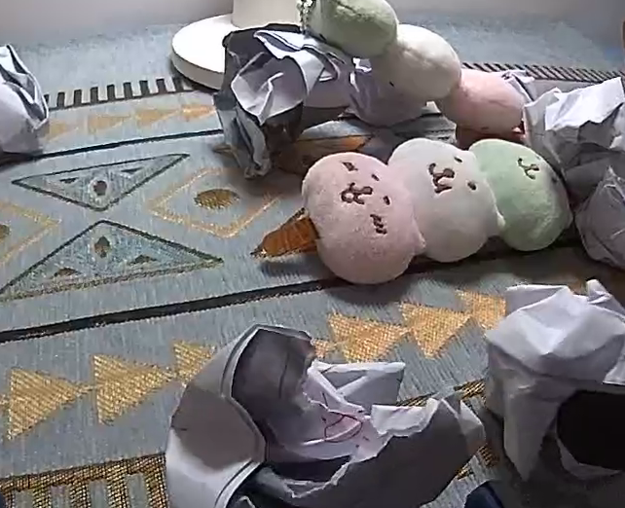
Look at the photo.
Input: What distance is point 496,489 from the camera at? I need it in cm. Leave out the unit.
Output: 10.1
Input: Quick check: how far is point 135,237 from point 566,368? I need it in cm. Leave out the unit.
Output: 16.2
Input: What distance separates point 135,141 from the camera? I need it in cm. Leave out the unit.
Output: 29.0
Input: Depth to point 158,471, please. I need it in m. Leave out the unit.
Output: 0.147
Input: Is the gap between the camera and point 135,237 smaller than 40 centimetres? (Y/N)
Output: Y
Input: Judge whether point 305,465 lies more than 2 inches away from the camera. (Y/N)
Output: Y
